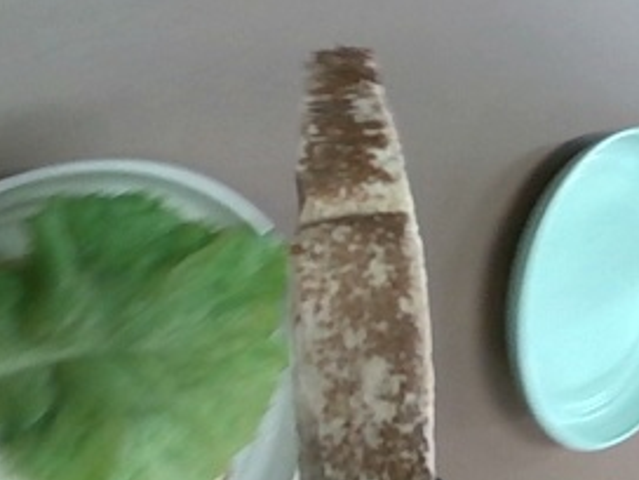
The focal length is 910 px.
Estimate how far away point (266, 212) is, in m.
0.403
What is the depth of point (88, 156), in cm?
34.3
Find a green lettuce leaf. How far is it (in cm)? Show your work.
Pixel: (116, 356)
Edge pixels: (13, 465), (54, 197)
Apparent span = √((54 - 13)² + (465 - 197)²) = 271 px
Real span ≈ 9.5 cm
Depth = focal length × real span / apparent span = 910 × 9.5 / 271 = 31.9 cm
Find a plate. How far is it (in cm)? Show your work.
Pixel: (611, 283)
Edge pixels: (592, 448), (630, 130)
Apparent span = √((630 - 592)² + (448 - 130)²) = 320 px
Real span ≈ 19.8 cm
Depth = focal length × real span / apparent span = 910 × 19.8 / 320 = 56.3 cm
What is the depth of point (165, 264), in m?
0.346
